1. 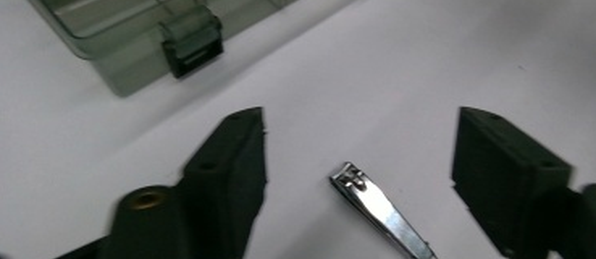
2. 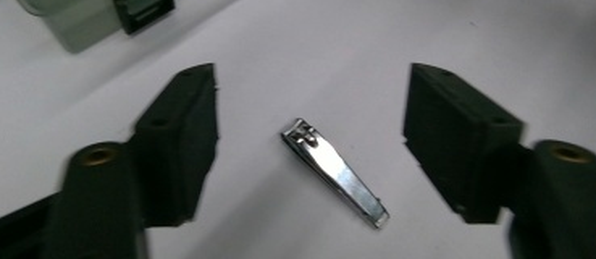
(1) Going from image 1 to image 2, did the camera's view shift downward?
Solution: yes
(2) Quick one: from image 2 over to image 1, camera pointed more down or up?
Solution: up
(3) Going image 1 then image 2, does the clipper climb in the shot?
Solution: yes
